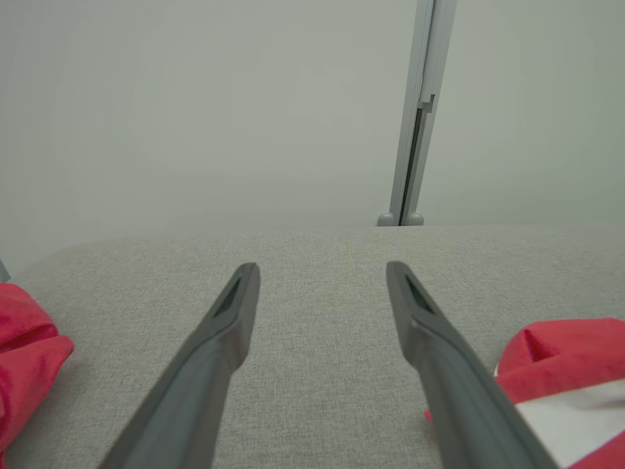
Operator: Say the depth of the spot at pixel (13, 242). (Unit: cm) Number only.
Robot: 76.4
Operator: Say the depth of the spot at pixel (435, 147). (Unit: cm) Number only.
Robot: 69.5
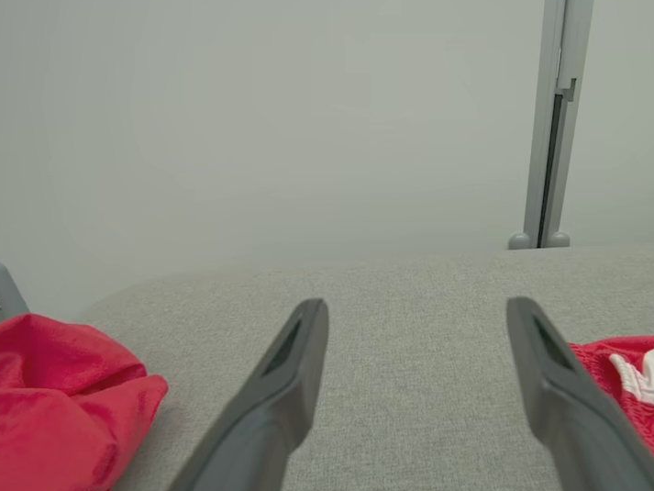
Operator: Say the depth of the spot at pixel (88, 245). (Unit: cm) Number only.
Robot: 89.8
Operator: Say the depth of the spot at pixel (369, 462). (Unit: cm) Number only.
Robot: 24.5
